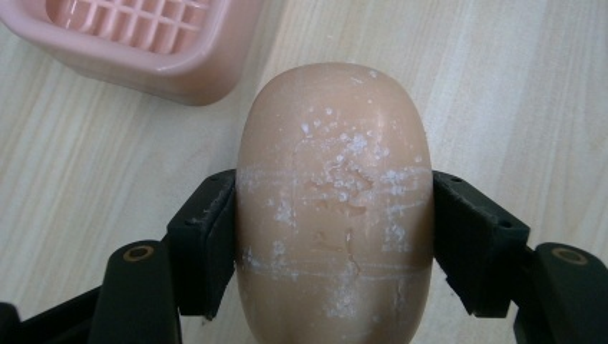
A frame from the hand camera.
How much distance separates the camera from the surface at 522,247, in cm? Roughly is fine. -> 7 centimetres
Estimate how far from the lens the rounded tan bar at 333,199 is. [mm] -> 72 millimetres
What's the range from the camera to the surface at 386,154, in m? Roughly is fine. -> 0.07 metres
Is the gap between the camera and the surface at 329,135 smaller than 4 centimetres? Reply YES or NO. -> NO
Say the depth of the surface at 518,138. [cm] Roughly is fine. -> 14 centimetres
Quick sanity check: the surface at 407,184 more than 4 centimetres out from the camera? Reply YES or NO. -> YES
